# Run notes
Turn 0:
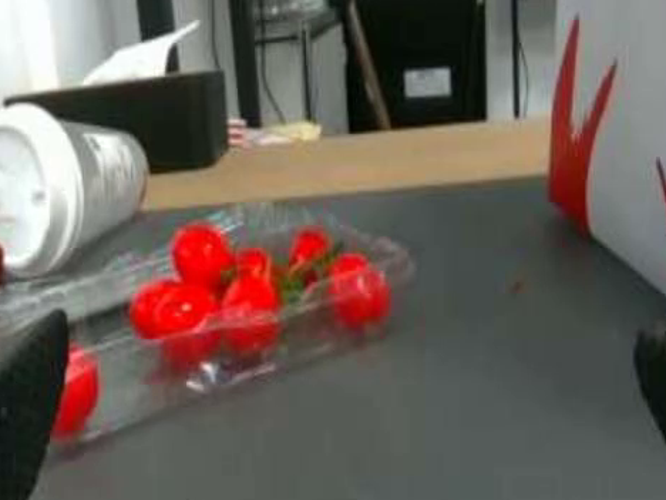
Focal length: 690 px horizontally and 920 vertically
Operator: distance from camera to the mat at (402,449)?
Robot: Roughly 26 centimetres.
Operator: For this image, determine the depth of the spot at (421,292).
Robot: Roughly 40 centimetres.
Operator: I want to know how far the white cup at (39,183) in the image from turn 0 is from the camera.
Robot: Roughly 46 centimetres.
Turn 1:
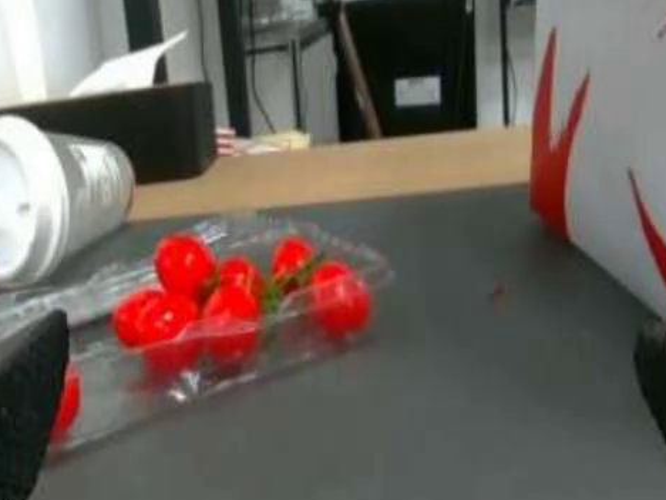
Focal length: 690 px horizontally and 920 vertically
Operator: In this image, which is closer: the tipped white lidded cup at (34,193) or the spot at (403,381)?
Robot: The spot at (403,381).
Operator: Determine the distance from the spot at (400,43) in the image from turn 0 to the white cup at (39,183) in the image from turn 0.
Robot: Roughly 244 centimetres.
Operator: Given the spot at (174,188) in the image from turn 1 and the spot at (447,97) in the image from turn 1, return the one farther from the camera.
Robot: The spot at (447,97) in the image from turn 1.
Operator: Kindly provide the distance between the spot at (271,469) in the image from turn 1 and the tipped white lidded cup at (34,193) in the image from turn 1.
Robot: Roughly 27 centimetres.
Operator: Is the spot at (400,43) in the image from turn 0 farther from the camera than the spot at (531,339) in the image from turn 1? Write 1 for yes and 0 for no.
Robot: 1
